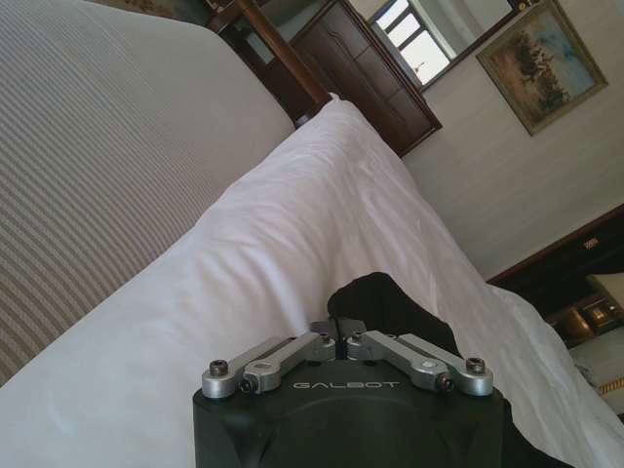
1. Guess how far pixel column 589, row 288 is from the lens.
3.31 metres.
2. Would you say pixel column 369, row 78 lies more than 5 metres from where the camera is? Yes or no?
No.
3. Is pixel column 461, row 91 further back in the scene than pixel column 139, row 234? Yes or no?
Yes.
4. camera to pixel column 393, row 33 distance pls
2.95 metres.
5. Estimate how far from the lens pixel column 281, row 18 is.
2.80 metres.
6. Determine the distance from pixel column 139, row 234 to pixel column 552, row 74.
3.43 metres.
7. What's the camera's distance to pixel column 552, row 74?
2.93 metres.
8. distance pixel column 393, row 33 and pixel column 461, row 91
0.71 metres.
